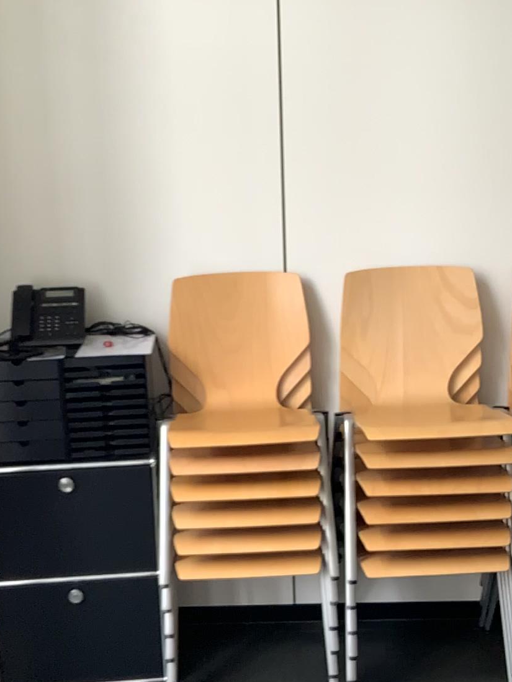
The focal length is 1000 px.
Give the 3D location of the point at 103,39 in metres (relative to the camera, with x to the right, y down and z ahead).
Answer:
(-0.45, -0.89, 3.00)

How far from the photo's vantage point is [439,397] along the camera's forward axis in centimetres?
306

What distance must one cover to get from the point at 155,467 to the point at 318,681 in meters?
0.83

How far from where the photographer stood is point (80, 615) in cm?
292

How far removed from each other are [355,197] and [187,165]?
20.6 inches

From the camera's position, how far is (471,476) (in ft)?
8.93

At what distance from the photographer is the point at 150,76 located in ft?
9.92

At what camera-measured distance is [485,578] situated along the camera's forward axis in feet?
9.41

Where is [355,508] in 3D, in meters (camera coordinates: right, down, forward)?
(0.27, 0.46, 2.69)

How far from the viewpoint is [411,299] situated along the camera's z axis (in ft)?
9.98

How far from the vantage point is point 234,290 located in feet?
10.1

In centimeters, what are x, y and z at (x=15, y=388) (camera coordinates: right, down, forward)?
(-69, 14, 286)

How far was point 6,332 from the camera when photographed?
3069 millimetres

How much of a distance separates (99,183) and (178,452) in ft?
2.98

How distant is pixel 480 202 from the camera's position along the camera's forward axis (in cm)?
308
